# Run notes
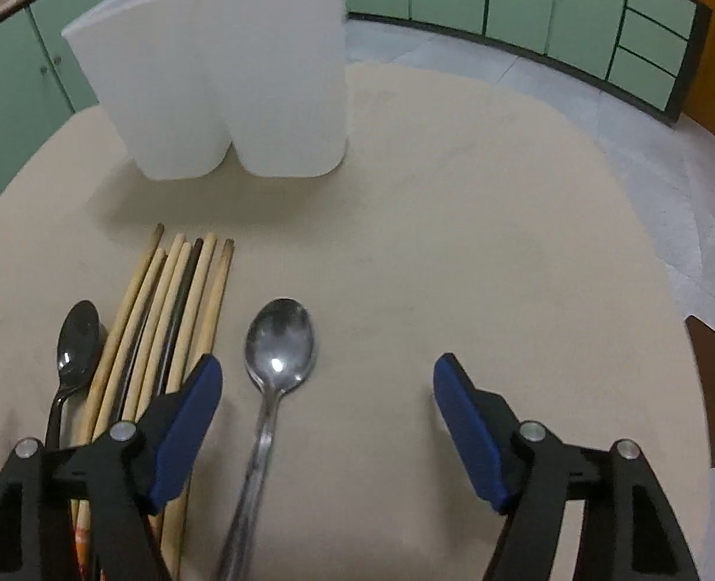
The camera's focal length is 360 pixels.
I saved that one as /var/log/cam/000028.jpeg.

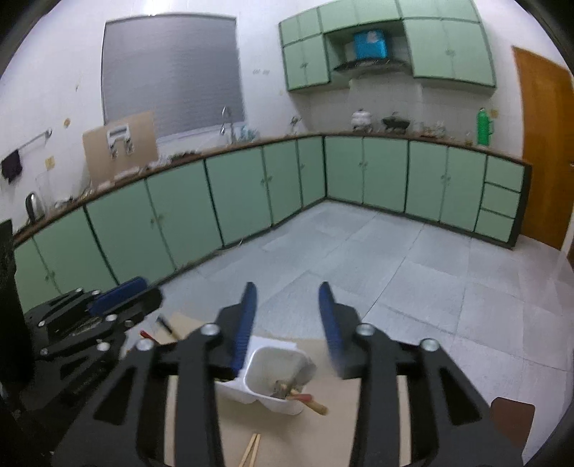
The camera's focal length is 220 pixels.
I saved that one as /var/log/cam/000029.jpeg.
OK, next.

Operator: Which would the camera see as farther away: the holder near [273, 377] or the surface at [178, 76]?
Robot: That would be the surface at [178, 76].
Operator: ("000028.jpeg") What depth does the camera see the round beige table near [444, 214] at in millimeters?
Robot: Depth: 174 mm.
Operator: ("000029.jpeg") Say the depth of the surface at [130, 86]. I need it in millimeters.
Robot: Depth: 1141 mm.
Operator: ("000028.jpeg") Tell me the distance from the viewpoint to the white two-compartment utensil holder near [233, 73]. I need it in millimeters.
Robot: 138 mm from the camera.
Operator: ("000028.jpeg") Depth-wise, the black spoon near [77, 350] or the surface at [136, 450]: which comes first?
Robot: The surface at [136, 450] sits closer.
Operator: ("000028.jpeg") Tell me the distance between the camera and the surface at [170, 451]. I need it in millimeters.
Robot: Close to 73 mm.
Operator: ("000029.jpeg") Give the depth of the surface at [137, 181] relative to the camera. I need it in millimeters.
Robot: Maybe 1080 mm.
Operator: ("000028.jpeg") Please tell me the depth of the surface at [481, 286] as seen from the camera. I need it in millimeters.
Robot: I'd say 152 mm.
